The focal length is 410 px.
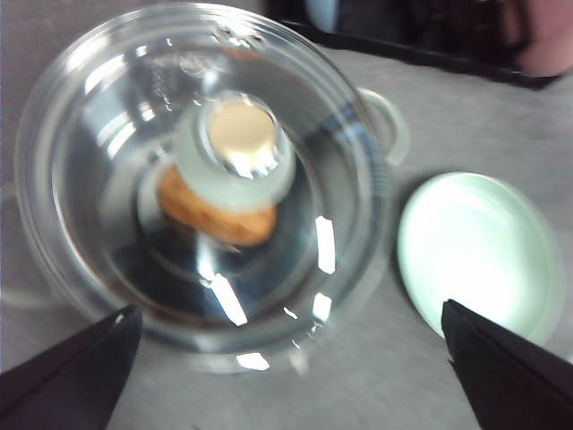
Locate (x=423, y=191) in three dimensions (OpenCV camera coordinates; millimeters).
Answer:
(143, -26, 462)

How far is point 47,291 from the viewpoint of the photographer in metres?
0.349

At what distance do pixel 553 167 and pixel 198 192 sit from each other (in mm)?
521

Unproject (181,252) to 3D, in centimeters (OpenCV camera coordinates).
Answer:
(-10.1, 3.3, 35.3)

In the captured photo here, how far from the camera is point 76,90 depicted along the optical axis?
10.29 inches

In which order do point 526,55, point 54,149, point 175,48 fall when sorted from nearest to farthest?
point 54,149, point 175,48, point 526,55

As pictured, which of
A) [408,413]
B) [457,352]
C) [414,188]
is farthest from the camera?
[414,188]

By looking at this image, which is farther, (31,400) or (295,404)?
(295,404)

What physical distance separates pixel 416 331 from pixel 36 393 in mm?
411

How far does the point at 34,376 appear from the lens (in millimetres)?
82

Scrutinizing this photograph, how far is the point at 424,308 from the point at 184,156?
0.309m

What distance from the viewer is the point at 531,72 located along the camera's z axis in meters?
0.537

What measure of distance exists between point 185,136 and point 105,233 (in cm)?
12.0

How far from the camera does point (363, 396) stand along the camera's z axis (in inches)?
15.84

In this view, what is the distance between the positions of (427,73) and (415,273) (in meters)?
0.269

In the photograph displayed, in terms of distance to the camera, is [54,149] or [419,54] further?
[419,54]

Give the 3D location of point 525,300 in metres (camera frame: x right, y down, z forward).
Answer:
(0.269, 0.102, 0.485)

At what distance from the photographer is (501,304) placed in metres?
0.473

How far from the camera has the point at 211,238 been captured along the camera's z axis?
366 mm

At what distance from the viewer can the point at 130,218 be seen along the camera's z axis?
340 mm

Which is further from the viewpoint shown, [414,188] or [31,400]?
[414,188]

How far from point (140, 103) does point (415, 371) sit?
36.4 cm

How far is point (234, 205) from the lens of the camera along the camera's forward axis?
0.239 meters
